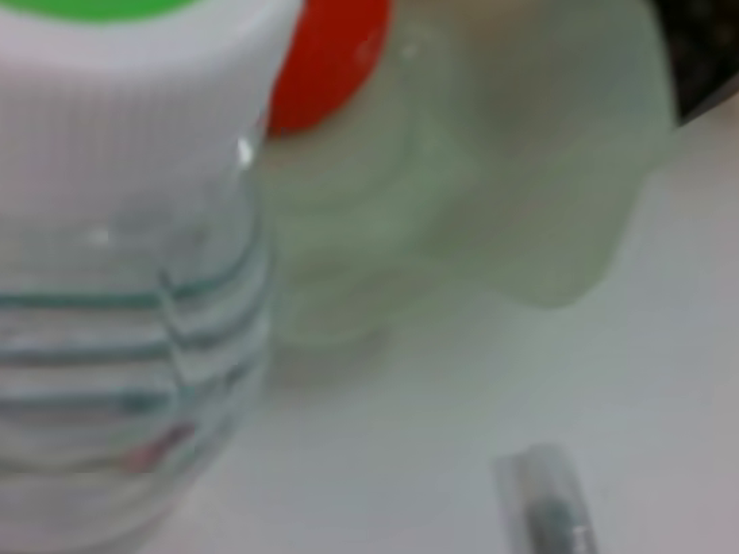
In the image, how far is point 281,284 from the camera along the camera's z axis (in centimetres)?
24.1

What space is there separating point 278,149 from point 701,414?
168 mm

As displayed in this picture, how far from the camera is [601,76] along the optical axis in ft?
0.880

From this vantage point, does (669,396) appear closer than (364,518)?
No

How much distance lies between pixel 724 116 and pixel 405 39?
0.499ft

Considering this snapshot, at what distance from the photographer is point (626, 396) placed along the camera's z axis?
27.6 centimetres

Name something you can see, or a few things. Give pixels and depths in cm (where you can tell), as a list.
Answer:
- orange (335, 47): 24.0 cm
- fruit plate (528, 157): 27.0 cm
- art knife (557, 537): 24.5 cm
- bottle (96, 224)

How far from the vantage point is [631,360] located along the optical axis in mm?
283

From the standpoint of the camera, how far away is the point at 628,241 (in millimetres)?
308

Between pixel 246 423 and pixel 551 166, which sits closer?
pixel 246 423

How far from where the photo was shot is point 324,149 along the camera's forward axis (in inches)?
10.68

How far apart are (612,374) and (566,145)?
78mm

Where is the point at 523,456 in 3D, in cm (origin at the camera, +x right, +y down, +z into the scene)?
(4.7, 5.5, 25.3)

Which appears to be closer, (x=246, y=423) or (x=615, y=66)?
(x=246, y=423)

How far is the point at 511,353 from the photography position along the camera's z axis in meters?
0.267

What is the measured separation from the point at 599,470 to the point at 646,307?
2.64 inches

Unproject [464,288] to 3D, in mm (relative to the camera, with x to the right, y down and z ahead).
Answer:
(31, 4, 270)

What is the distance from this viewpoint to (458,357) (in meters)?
0.259
